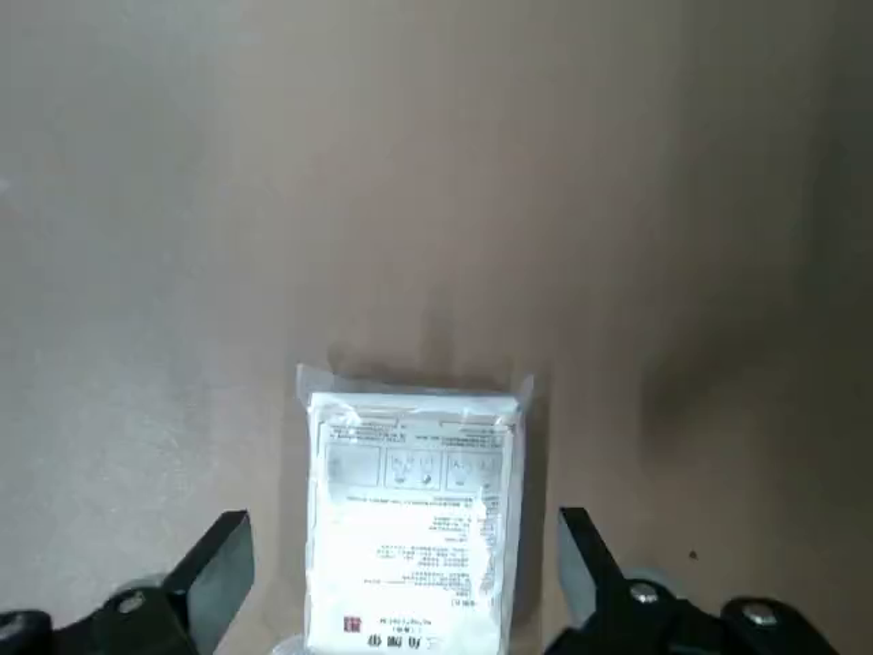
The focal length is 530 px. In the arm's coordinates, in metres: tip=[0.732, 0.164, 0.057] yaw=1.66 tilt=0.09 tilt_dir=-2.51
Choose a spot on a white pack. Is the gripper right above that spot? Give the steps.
White pack: pixel (416, 470)
Going straight down, the gripper lands at: (417, 483)
Offset right in the picture ~ 0.000 m
Offset up in the picture ~ 0.005 m
Picture right, in the arm's axes = (cos(yaw), sin(yaw)) = (cos(1.66), sin(1.66)) = (-0.089, 0.996)
Picture up, in the arm's axes = (-sin(yaw), cos(yaw)) = (-0.996, -0.089)
Move = offset right * picture right + offset up * picture up = 0.000 * (-0.089, 0.996) + 0.005 * (-0.996, -0.089) = (-0.005, 0.000) m
Target = tip + move = (0.732, 0.164) + (-0.005, 0.000) = (0.727, 0.164) m
Distance to move = sqrt((-0.005)**2 + 0.000**2) = 0.005 m
Lined up (within 0.02 m)? 0.005 < 0.02, so yes
